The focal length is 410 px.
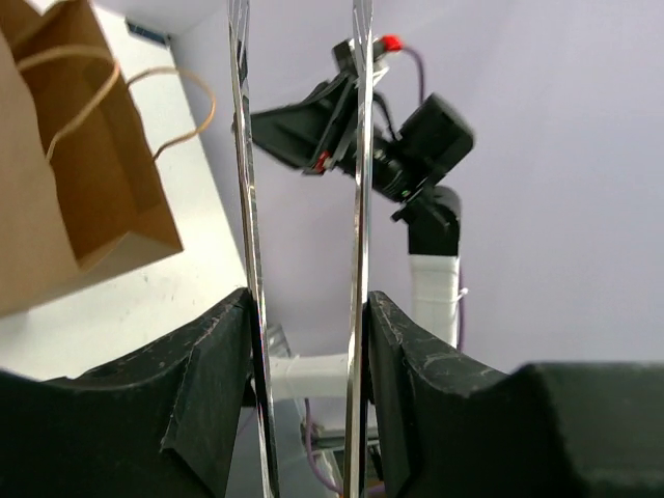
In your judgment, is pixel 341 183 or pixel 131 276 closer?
pixel 131 276

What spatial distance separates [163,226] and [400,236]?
1.824 ft

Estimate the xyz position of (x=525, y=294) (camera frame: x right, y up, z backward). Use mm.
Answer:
(388, -79, -780)

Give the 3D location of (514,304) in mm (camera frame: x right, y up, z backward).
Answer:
(371, -101, -792)

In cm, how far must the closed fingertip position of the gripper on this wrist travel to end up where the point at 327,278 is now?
79.8

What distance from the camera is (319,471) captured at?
3.223ft

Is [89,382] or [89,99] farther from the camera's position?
[89,99]

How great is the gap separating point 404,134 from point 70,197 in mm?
369

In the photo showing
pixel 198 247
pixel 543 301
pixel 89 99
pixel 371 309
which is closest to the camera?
pixel 371 309

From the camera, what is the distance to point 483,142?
760 millimetres

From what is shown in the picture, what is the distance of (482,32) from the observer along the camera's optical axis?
0.728 meters

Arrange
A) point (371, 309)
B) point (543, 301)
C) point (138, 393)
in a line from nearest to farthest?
point (138, 393), point (371, 309), point (543, 301)

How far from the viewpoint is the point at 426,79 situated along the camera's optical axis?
78.0cm

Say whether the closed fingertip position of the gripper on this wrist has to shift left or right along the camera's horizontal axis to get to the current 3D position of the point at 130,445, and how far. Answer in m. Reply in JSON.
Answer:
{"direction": "left", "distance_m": 0.023}

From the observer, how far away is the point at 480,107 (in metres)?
0.752

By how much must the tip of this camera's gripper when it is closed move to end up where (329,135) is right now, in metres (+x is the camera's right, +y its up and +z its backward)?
(0.011, 0.132, -0.250)

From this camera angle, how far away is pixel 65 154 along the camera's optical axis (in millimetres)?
434

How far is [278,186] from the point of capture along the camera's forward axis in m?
0.952

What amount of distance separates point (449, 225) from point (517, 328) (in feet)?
1.523

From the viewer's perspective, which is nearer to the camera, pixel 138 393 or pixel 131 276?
pixel 138 393

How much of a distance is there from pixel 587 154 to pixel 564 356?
0.377 meters

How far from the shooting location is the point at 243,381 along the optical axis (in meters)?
0.130

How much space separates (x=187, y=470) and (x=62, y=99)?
18.28 inches

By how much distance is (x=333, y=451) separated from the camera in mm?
1000

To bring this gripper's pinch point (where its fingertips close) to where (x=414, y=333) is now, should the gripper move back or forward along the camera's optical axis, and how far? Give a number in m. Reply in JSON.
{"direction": "back", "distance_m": 0.050}

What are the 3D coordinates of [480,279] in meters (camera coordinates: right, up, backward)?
(0.312, -0.053, -0.808)

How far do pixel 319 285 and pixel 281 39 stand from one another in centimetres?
55.5
